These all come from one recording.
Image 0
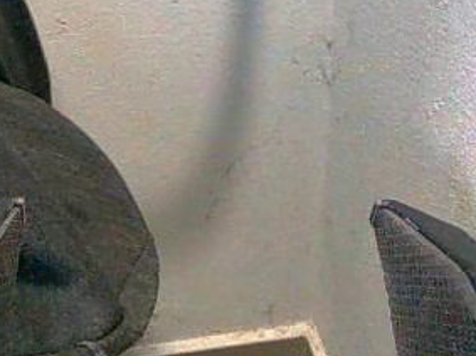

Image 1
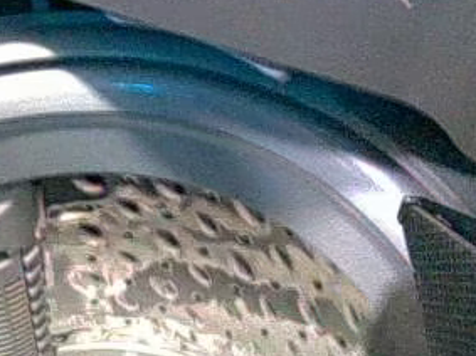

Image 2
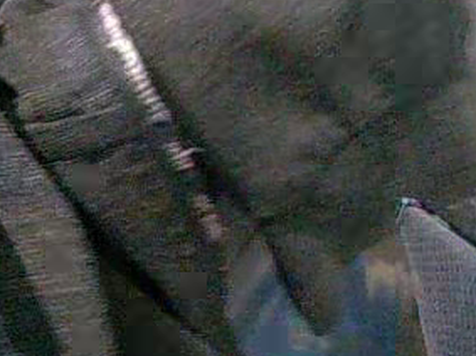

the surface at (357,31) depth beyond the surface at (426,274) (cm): 3.9
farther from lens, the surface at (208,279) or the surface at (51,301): surface at (208,279)
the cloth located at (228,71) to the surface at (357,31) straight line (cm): 3.7
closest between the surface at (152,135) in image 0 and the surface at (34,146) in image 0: surface at (34,146) in image 0
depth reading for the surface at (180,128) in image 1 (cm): 40.0
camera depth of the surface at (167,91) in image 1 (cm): 39.1
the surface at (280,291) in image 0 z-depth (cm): 84.8
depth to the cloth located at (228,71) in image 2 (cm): 13.0
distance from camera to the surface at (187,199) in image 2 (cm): 12.6
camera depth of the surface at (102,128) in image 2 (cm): 11.9
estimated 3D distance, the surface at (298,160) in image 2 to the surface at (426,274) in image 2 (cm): 4.3
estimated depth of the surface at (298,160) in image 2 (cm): 14.7
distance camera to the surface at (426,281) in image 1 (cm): 11.1
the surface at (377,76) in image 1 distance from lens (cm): 27.6
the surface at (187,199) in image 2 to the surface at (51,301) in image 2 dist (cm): 3.2
